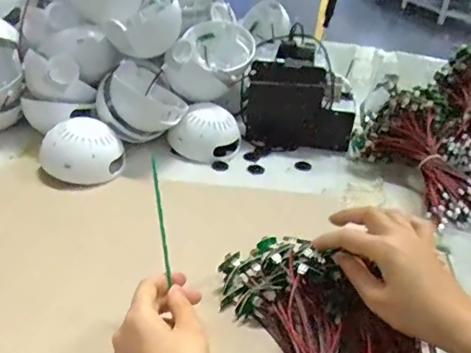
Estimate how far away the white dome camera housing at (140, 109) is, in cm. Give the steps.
Opposite edges: (108, 73), (160, 135)
True size ≈ 12.7 cm
Apparent size = √((160 - 108)² + (135 - 73)²) = 81 px
Focal length ≈ 480 px
Depth = focal length × true size / apparent size = 480 × 12.7 / 81 = 75.3 cm
